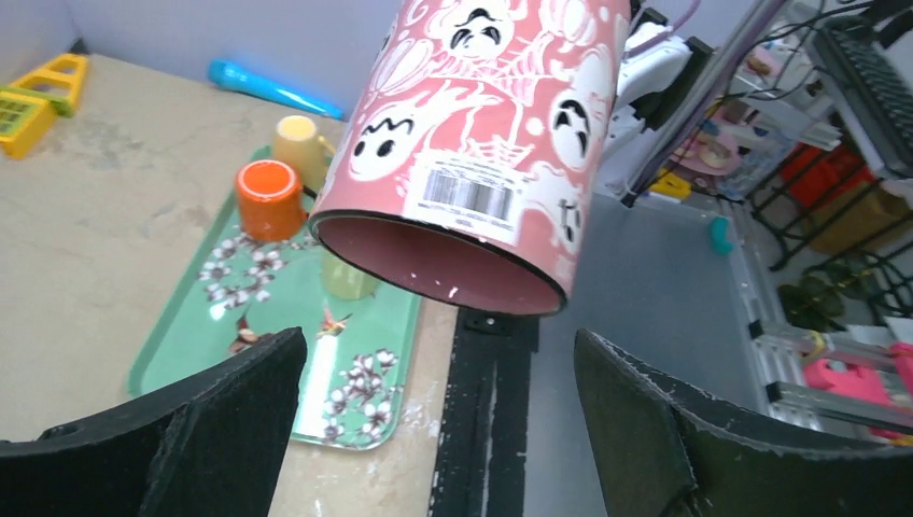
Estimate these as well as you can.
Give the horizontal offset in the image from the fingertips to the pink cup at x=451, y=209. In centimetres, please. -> right by 0.5 centimetres
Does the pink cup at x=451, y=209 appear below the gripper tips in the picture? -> no
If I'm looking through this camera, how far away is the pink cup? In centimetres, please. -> ~11.1 centimetres
